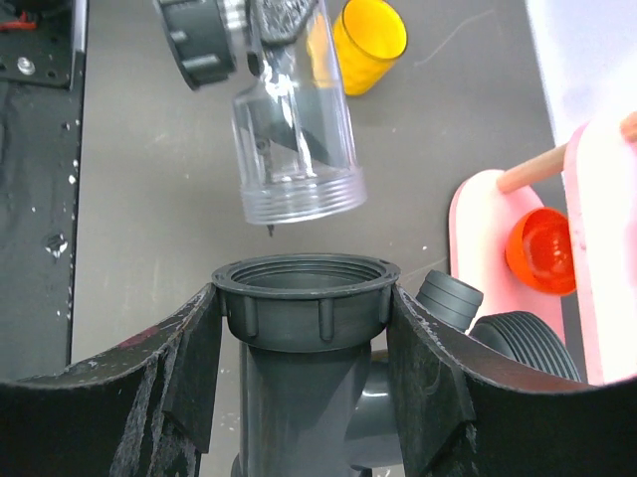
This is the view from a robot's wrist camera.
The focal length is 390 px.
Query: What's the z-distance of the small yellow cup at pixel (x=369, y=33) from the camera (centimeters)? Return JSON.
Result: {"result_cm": 47.7}
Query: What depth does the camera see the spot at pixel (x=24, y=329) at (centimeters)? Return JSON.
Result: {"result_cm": 33.8}
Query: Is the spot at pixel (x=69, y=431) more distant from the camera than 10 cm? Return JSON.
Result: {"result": false}
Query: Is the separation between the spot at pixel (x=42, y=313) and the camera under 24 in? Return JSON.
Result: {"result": true}
